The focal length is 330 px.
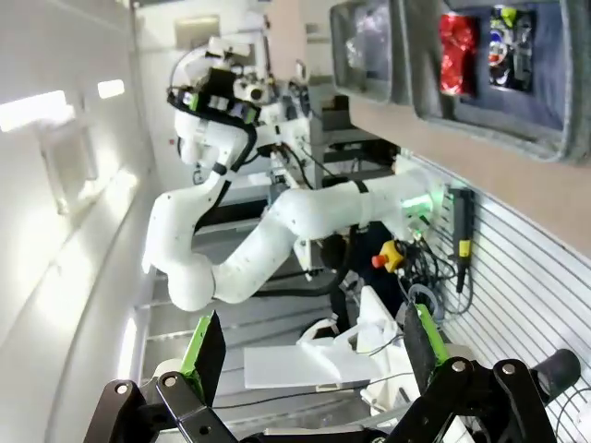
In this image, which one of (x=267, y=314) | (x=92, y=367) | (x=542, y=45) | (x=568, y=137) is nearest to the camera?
(x=568, y=137)

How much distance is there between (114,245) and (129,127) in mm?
1767

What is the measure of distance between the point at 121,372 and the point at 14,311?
1414 millimetres

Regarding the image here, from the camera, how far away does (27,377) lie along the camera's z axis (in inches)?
52.16

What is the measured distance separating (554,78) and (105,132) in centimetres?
377.1

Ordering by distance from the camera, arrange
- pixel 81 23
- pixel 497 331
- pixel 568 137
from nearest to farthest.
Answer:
1. pixel 568 137
2. pixel 497 331
3. pixel 81 23

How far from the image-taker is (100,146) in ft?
9.672

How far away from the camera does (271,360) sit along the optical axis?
1.037 meters

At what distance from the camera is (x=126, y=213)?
358.0 cm

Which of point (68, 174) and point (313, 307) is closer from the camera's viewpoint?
point (68, 174)

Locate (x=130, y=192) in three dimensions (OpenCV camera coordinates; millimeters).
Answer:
(-1978, -452, 3797)

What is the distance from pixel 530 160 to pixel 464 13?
0.237 m

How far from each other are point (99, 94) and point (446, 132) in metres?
3.600

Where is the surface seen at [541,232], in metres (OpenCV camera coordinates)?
(0.451, 0.005, 0.496)

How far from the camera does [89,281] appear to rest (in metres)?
2.399

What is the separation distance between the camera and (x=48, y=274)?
5.942 feet

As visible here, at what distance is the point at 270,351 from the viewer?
110.7 cm

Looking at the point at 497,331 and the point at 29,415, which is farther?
the point at 29,415

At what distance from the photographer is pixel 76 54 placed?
2378 mm

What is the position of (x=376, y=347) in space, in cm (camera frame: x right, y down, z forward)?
(26.4, 37.4, 100.7)

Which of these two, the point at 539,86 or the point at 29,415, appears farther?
the point at 29,415

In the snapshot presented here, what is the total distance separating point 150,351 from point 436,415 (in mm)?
4195

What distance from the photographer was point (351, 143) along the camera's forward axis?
7.007 ft
